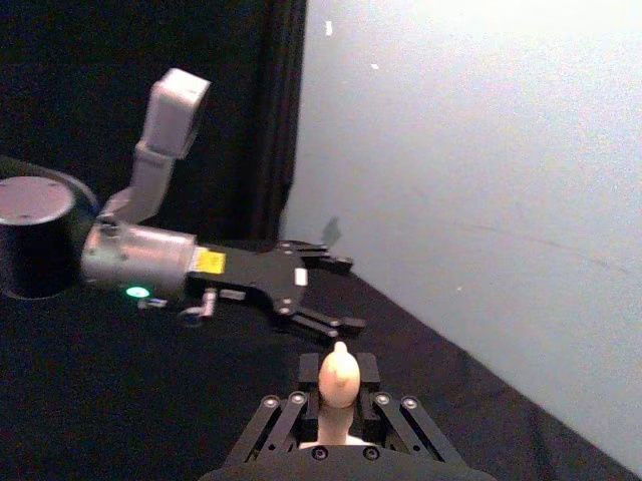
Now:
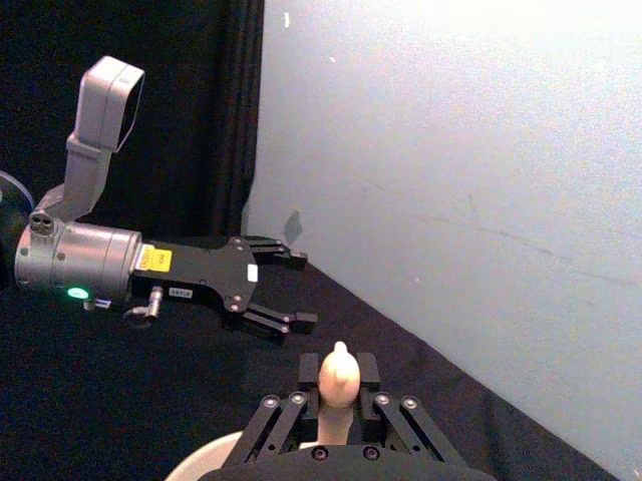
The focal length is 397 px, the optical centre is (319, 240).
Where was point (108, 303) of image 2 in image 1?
[163, 302]
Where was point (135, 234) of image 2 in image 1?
[191, 237]
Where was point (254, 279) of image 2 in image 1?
[302, 283]
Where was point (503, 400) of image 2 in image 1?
[550, 416]
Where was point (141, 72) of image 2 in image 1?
[205, 83]
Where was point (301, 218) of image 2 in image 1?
[340, 223]
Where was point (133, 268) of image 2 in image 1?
[189, 269]
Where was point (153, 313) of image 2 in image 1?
[207, 313]
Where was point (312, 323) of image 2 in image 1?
[359, 328]
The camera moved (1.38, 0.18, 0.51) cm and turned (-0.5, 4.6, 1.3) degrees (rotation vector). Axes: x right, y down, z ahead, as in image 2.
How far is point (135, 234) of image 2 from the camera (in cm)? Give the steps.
Same point in image 1: (191, 237)
Lens distortion: small
Corrected for the turn = (191, 237) rotated by (0.5, -4.6, -1.3) degrees = (155, 237)
Shift in x = 155 - 135 = 20 px
Pixels from centre = 155 - 319 = -164 px
Depth = (focal length * move right - pixels from centre * move ahead) / shift = (397 * 1.38 - (-164) * 0.51) / 20 = (547.86 - (-83.64)) / 20 = 631.5 / 20 = 31.6 cm
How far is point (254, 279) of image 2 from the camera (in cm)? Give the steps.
Same point in image 1: (302, 283)
Lens distortion: small
Corrected for the turn = (302, 283) rotated by (0.5, -4.6, -1.3) degrees = (271, 281)
Shift in x = 271 - 254 = 17 px
Pixels from centre = 271 - 319 = -48 px
Depth = (focal length * move right - pixels from centre * move ahead) / shift = (397 * 1.38 - (-48) * 0.51) / 17 = (547.86 - (-24.48)) / 17 = 572.34 / 17 = 33.7 cm
